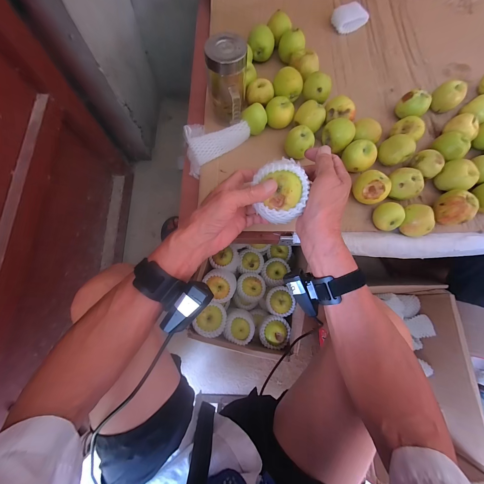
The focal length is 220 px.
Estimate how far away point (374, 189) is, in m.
0.390
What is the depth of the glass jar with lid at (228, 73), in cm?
43.2
